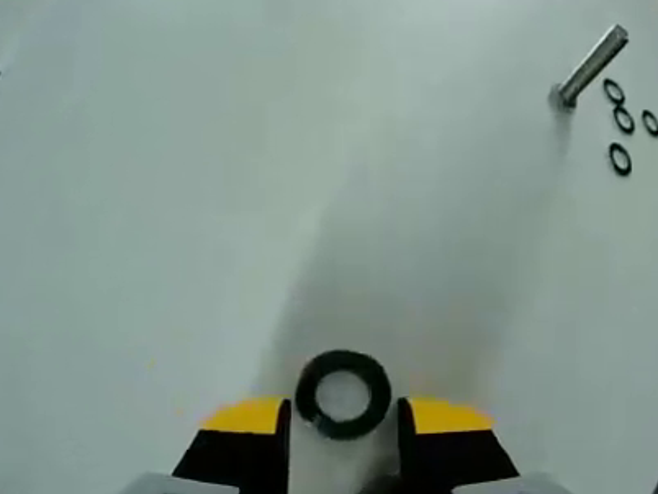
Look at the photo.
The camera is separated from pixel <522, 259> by 13.2cm.
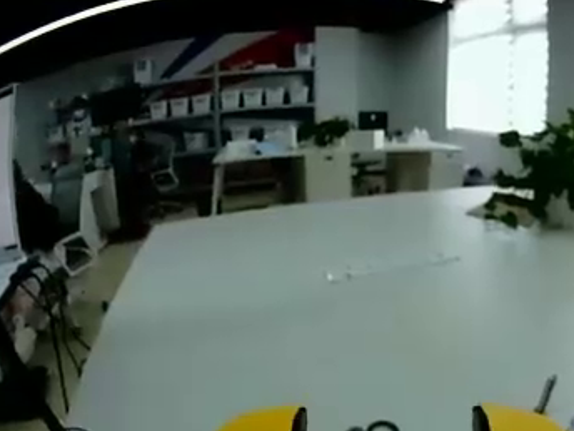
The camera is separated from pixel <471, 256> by 70.8cm.
